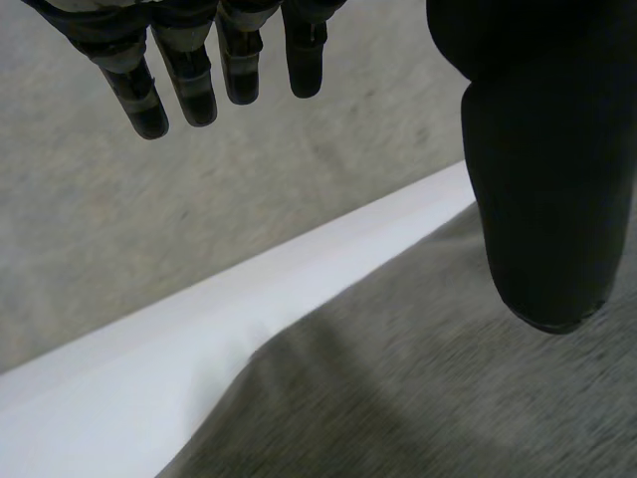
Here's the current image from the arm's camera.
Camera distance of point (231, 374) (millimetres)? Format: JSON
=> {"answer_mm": 277}
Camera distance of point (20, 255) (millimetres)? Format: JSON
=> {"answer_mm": 498}
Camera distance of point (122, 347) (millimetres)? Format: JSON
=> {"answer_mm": 428}
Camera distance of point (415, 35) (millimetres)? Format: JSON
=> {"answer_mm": 658}
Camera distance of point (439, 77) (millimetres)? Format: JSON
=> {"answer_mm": 685}
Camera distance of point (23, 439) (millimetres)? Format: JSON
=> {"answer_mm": 305}
